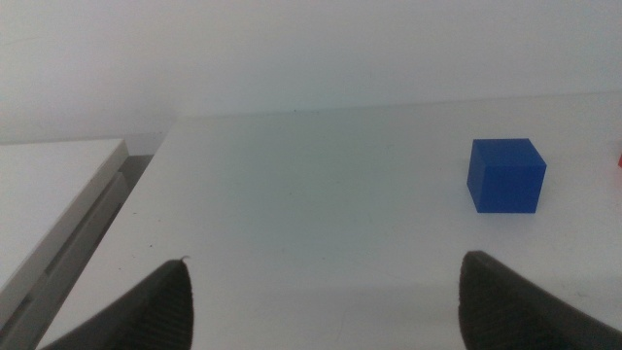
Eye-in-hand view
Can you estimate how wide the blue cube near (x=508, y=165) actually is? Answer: 2.6in
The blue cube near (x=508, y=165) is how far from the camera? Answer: 15.0in
